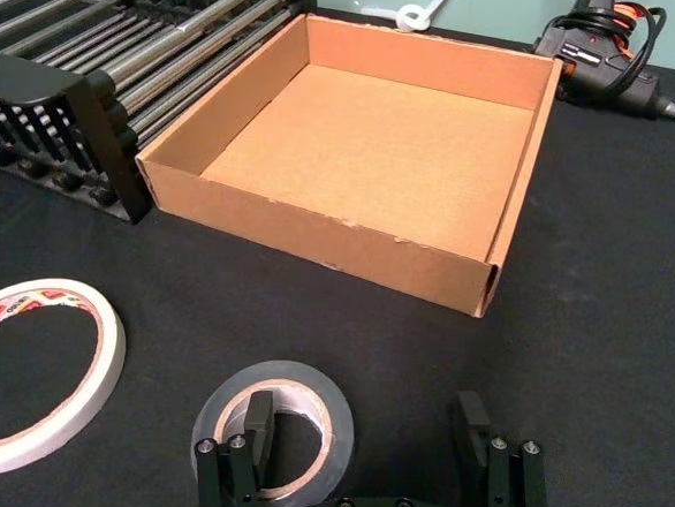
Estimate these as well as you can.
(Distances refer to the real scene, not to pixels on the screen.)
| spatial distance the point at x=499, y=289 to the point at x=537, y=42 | 8.5 inches |
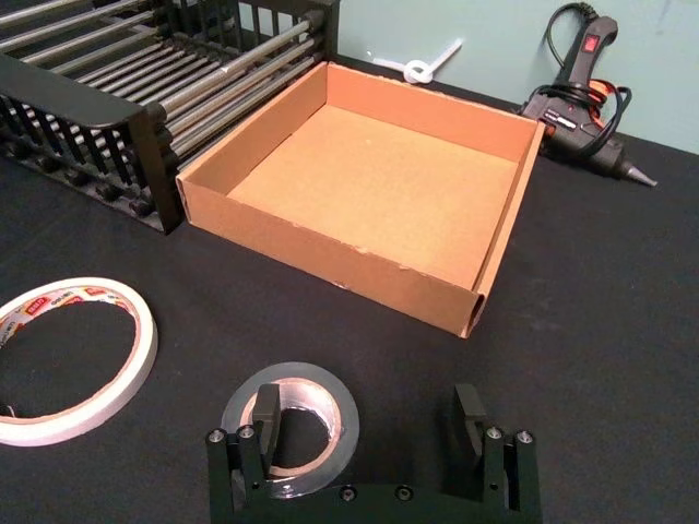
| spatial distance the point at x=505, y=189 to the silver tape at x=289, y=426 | 9.8 inches |
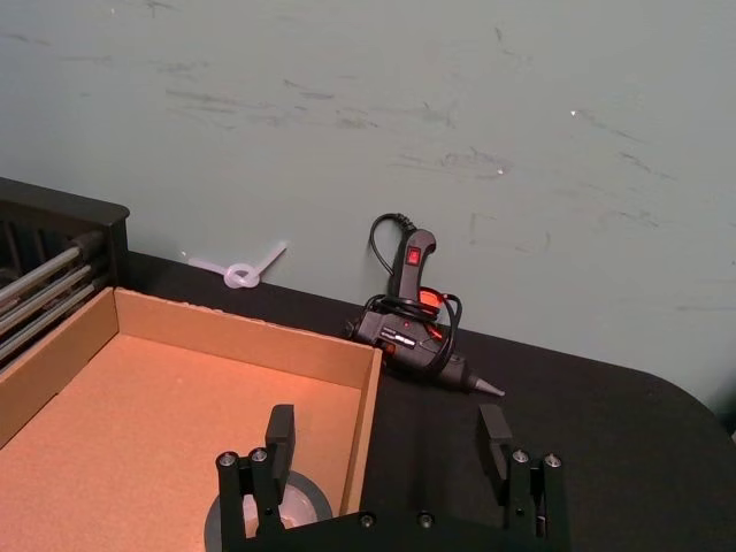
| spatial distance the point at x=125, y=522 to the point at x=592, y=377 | 14.8 inches |
